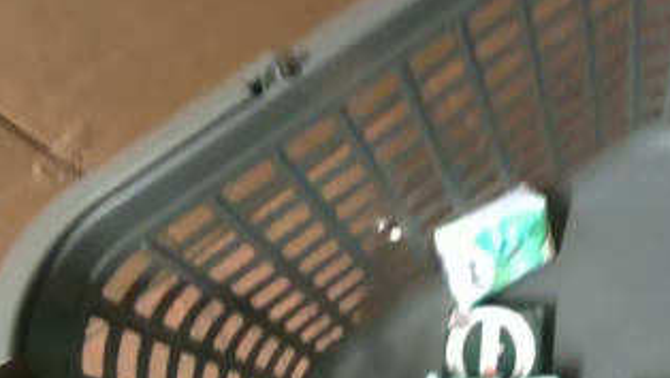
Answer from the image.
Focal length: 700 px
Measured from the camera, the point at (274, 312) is 0.42 meters away.
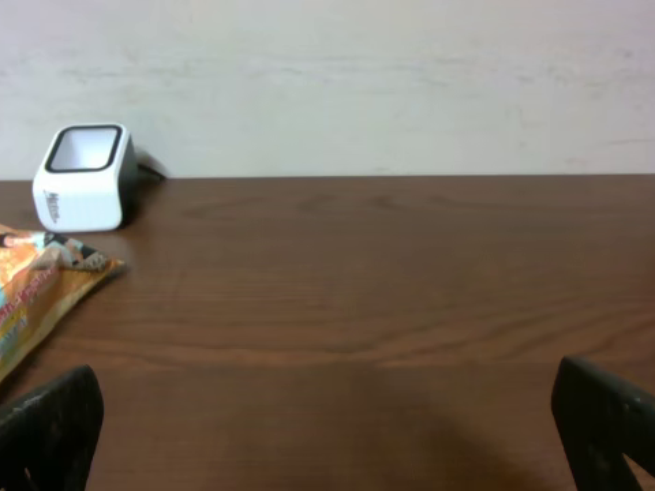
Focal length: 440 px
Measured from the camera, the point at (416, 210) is 0.53 meters away.
